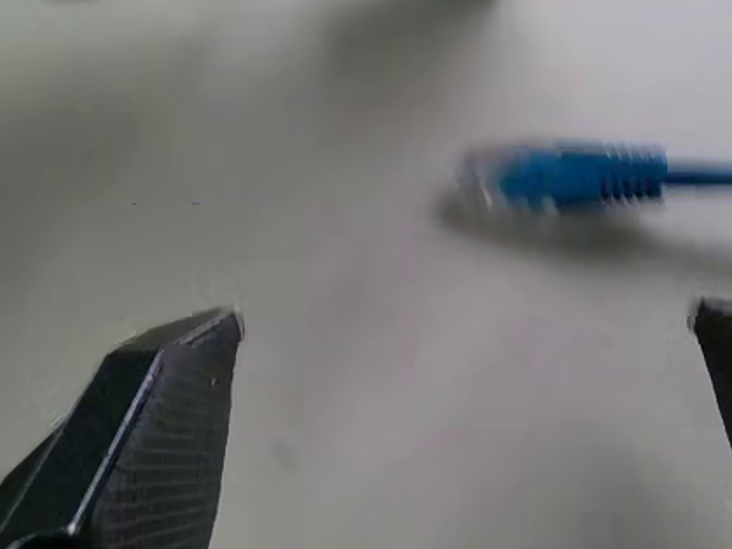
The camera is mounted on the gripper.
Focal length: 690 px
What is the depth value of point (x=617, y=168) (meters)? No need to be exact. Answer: ~0.13 m
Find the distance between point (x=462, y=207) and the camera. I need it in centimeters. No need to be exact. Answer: ~14 cm
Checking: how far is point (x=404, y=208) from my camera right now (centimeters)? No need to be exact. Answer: ~15 cm
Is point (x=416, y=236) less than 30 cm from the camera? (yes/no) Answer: Yes
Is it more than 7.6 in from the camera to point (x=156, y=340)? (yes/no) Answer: No
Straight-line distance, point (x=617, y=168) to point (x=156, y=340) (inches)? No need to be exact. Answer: ~4 in
